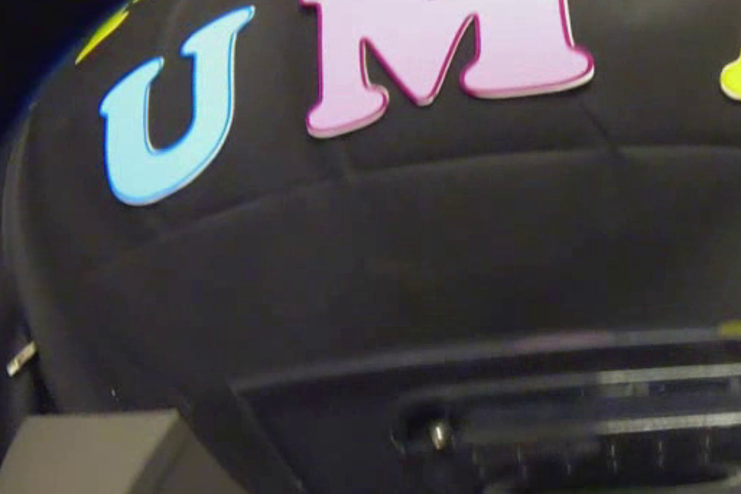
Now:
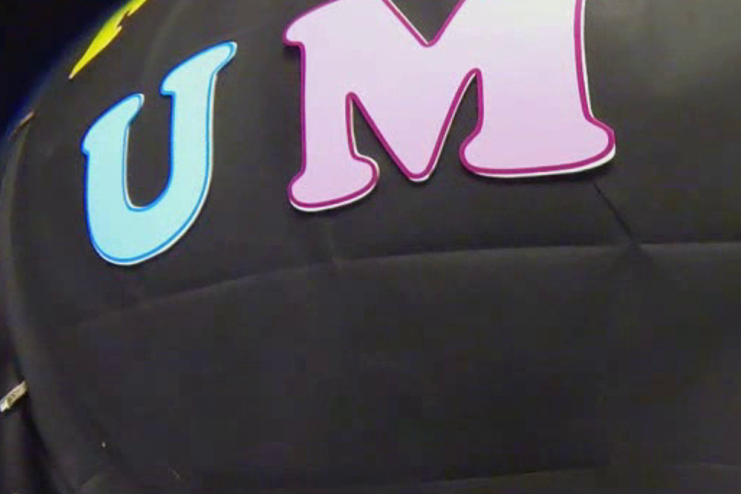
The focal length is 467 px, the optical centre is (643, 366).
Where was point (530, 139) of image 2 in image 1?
[521, 65]
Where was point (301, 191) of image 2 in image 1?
[317, 119]
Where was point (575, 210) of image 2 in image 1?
[561, 120]
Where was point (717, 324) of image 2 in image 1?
[689, 219]
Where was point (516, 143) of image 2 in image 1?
[509, 69]
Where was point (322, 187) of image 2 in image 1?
[337, 114]
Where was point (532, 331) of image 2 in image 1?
[524, 228]
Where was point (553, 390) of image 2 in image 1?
[544, 282]
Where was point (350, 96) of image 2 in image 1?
[363, 40]
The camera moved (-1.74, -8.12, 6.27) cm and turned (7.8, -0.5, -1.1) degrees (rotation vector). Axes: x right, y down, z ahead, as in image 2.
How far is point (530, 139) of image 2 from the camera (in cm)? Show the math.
In image 1: (521, 65)
Lens distortion: too large to triangulate
Estimated depth ≈ 40.0 cm
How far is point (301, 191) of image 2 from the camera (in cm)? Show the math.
In image 1: (317, 119)
Lens distortion: too large to triangulate
Estimated depth ≈ 36.9 cm
